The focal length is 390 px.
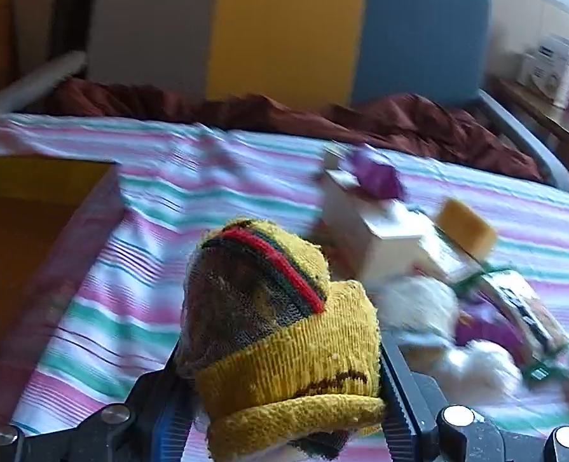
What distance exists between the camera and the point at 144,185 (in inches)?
15.25

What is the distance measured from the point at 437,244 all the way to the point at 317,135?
0.27m

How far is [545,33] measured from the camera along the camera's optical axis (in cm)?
109.9

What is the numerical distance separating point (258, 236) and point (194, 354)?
0.03 metres

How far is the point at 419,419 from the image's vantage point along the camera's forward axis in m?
0.08

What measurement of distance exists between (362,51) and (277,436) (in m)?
1.01

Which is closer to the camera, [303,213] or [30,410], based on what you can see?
[30,410]

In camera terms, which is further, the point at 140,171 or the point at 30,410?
the point at 140,171

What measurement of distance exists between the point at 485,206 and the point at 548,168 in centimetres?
35.9

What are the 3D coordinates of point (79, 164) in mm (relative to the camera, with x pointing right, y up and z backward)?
(-189, 62, -320)

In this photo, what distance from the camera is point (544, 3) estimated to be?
3.409ft

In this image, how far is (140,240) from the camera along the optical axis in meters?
0.32

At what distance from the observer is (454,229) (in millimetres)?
354

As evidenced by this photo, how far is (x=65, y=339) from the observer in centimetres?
22.8

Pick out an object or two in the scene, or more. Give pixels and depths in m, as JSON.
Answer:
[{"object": "packet", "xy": [522, 307], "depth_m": 0.286}, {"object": "sponge", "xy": [465, 227], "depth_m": 0.347}]

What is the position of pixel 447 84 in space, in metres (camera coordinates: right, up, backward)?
(0.448, 0.404, -0.953)

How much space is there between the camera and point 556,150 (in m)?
0.86

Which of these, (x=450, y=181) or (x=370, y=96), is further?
(x=370, y=96)
